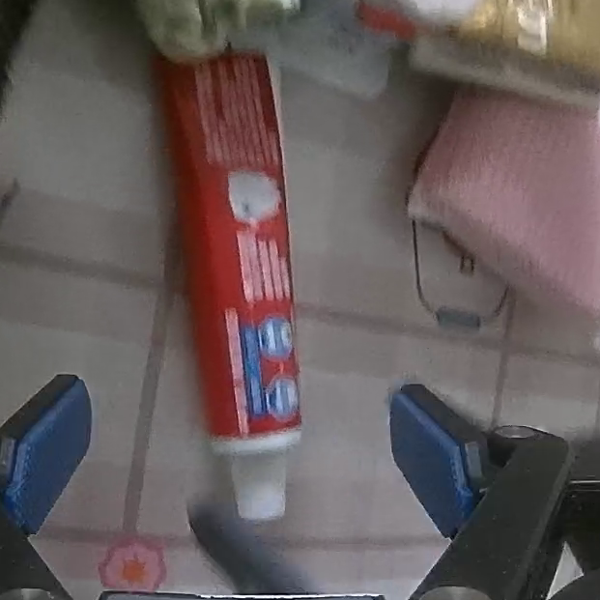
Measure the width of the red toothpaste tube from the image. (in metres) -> about 0.029 m
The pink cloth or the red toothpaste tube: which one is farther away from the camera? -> the pink cloth
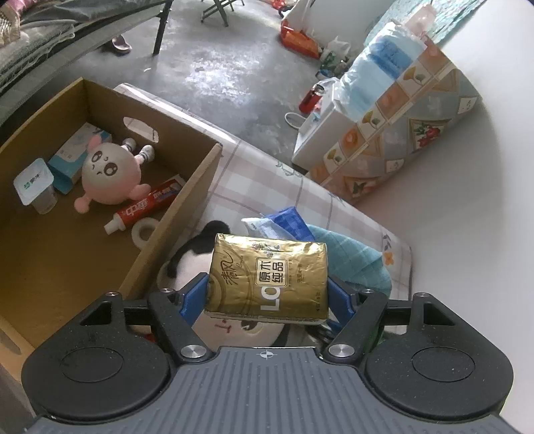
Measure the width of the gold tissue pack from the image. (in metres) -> about 0.057 m
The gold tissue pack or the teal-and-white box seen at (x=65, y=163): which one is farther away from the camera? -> the teal-and-white box
